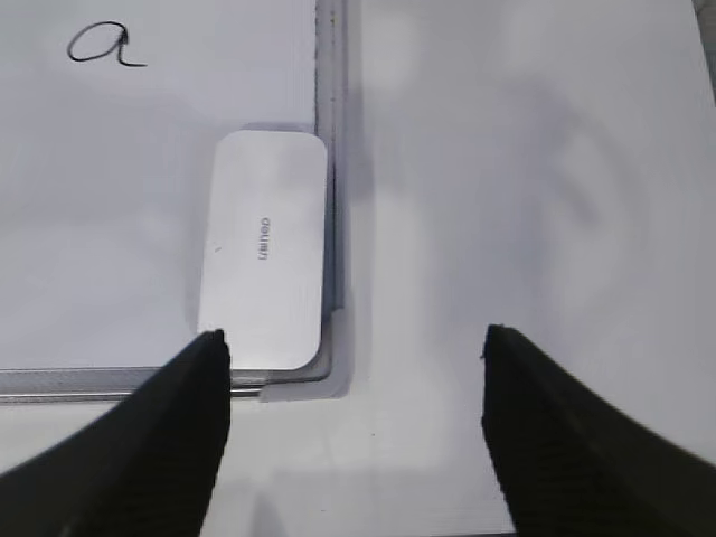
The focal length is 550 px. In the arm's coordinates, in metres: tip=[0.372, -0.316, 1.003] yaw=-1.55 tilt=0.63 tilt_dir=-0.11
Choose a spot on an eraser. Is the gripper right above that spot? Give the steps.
Eraser: pixel (266, 248)
Spot straight below the gripper: (318, 359)
Error right in the image ≈ -0.028 m
Error up in the image ≈ 0.058 m
Image right, in the arm's axes = (cos(yaw), sin(yaw)) = (cos(-1.55), sin(-1.55)) = (0.021, -1.000)
Image up, in the arm's axes = (-sin(yaw), cos(yaw)) = (1.000, 0.021)
Move = error right × image right + error up × image up = -0.028 × (0.021, -1.000) + 0.058 × (1.000, 0.021) = (0.057, 0.029) m
Target = tip + move = (0.372, -0.316) + (0.057, 0.029) = (0.429, -0.287) m
Length of the move = √(0.057² + 0.029²) = 0.064 m
Lined up (within 0.02 m)? 0.064 ≥ 0.02, so no
